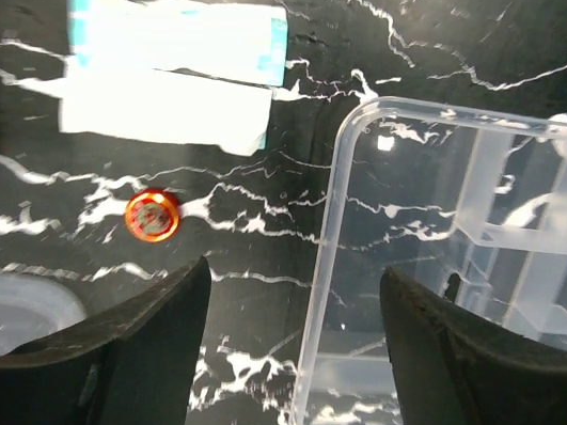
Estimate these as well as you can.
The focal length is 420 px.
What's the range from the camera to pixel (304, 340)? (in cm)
23.8 cm
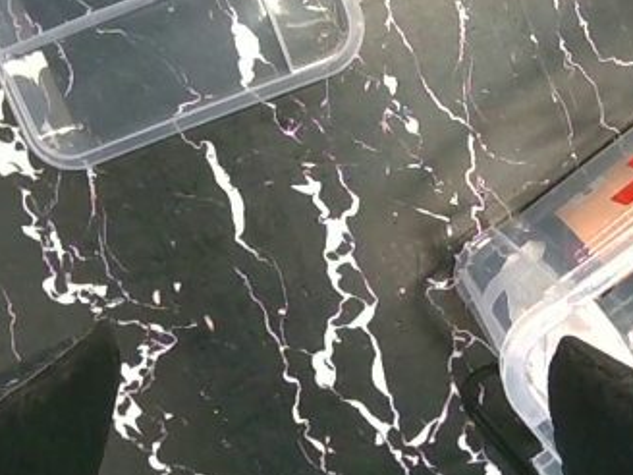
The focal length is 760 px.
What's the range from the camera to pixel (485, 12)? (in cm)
34.8 cm
